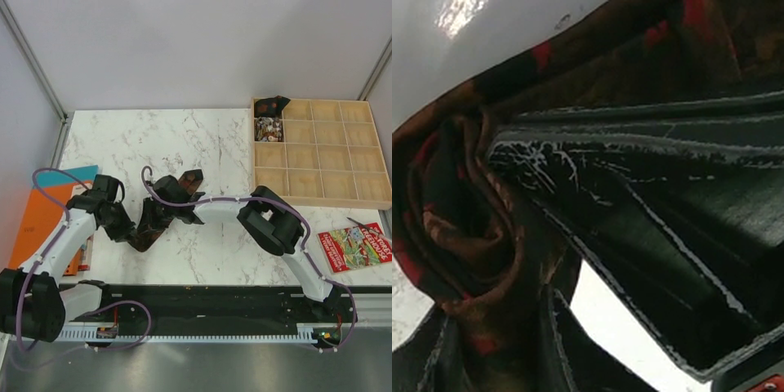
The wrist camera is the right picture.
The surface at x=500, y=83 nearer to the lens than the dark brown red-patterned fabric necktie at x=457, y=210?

no

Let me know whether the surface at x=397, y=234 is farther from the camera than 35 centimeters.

no

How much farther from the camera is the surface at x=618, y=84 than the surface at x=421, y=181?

2.5 centimeters

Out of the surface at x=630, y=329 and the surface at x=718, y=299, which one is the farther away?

the surface at x=630, y=329

